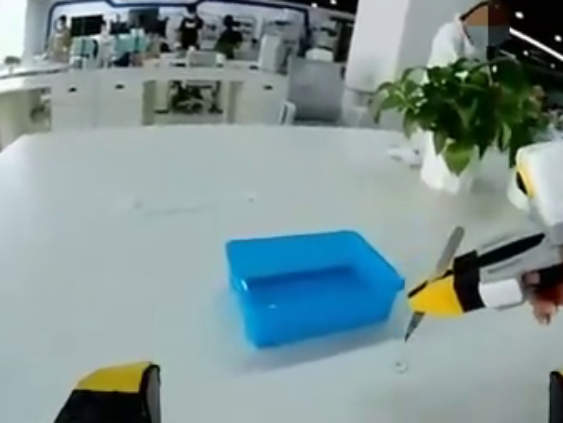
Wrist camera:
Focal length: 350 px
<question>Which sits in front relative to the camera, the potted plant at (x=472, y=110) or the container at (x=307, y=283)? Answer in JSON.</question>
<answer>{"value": "container"}</answer>
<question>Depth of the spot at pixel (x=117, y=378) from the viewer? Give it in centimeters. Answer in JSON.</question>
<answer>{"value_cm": 8.9}</answer>
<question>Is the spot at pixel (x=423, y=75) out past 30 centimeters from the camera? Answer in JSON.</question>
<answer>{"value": true}</answer>
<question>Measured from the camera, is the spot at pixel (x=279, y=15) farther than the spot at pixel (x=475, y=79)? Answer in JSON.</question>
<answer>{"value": true}</answer>
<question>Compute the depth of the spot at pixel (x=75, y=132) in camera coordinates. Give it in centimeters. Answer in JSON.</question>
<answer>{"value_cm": 93.7}</answer>
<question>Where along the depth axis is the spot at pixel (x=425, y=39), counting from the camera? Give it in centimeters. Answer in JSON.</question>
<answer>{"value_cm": 267.6}</answer>
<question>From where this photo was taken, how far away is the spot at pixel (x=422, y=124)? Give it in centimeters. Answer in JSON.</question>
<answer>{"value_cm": 68.7}</answer>
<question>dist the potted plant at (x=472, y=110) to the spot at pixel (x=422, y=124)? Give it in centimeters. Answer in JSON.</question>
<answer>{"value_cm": 12.5}</answer>
